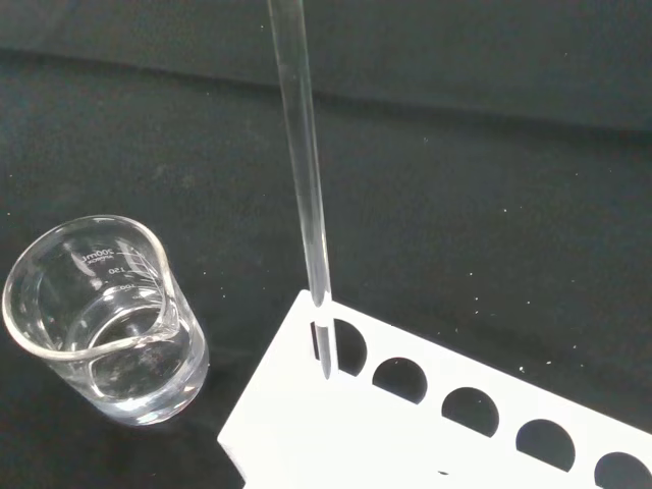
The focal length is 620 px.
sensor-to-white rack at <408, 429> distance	23.2 cm
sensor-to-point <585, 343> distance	34.0 cm
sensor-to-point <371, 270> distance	37.0 cm
